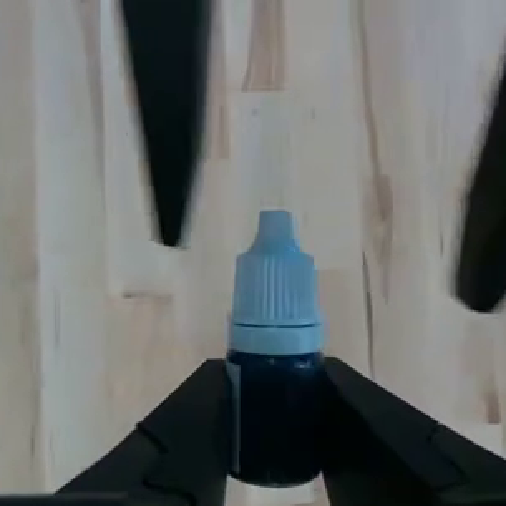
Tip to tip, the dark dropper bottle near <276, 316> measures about 4.9 centimetres.
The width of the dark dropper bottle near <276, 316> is 1.6 centimetres.
